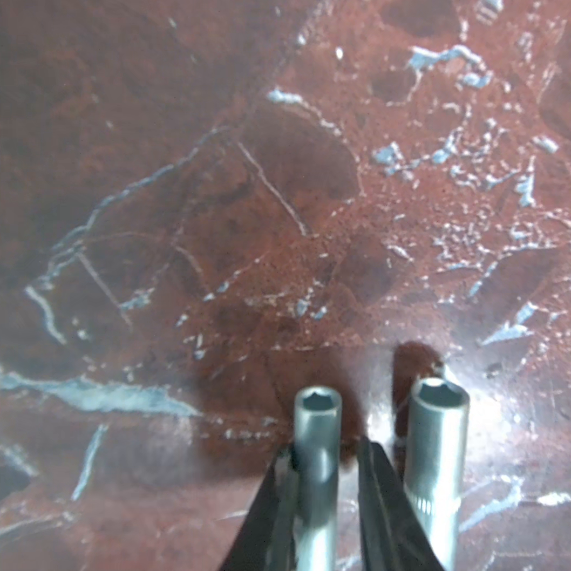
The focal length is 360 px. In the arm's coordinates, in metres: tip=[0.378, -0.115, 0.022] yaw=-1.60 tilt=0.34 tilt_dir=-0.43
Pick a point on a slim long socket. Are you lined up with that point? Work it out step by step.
Slim long socket: at (316, 403)
Spot straight below the gripper: (328, 457)
Error right in the picture: about -0.003 m
Error up in the picture: about 0.017 m
Picture right, in the arm's axes = (cos(yaw), sin(yaw)) = (cos(-1.60), sin(-1.60)) = (-0.029, -1.000)
Picture up, in the arm's axes = (-sin(yaw), cos(yaw)) = (1.000, -0.029)
Move = error right * picture right + error up * picture up = -0.003 * (-0.029, -1.000) + 0.017 * (1.000, -0.029) = (0.017, 0.003) m
New position = tip + move = (0.378, -0.115) + (0.017, 0.003) = (0.395, -0.112) m
Distance to move = sqrt(0.017^2 + 0.003^2) = 0.017 m
Lined up (within 0.02 m)? 0.017 < 0.02, so yes
